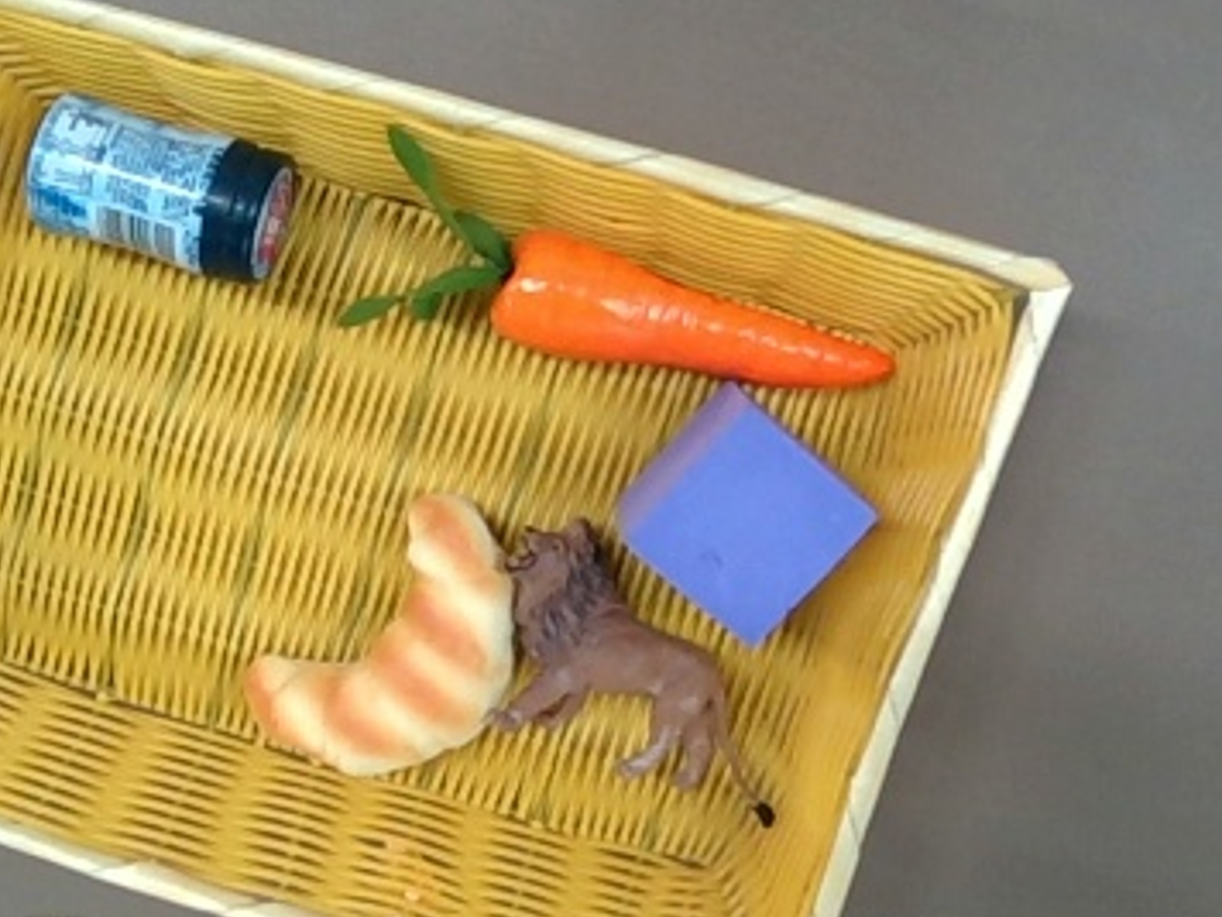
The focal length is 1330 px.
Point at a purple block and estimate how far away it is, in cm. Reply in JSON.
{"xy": [736, 513], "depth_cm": 43.7}
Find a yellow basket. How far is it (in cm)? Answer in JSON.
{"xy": [97, 479], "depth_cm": 50.8}
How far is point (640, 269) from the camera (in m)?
0.46
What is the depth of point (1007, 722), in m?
0.51
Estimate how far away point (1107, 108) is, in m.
0.47
